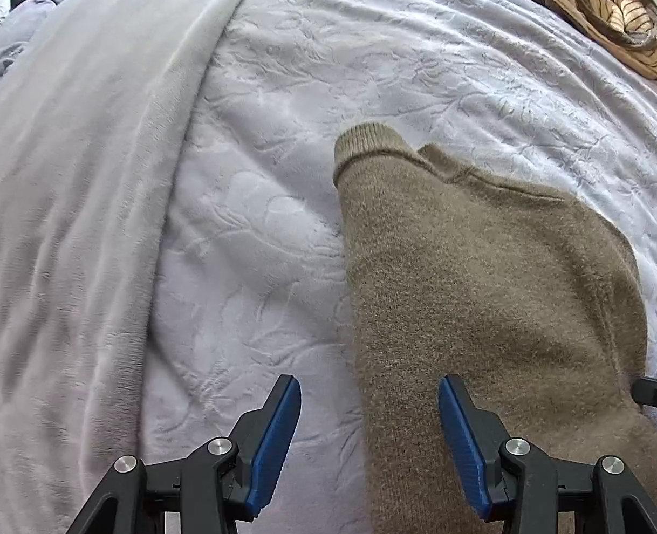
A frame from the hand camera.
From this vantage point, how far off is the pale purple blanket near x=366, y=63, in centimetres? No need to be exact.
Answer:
Around 27 cm.
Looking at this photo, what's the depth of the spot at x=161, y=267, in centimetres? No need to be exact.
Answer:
Around 20 cm.
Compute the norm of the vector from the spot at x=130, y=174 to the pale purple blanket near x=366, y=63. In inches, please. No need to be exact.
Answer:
Around 9 in.
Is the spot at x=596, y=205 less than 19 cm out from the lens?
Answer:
No.
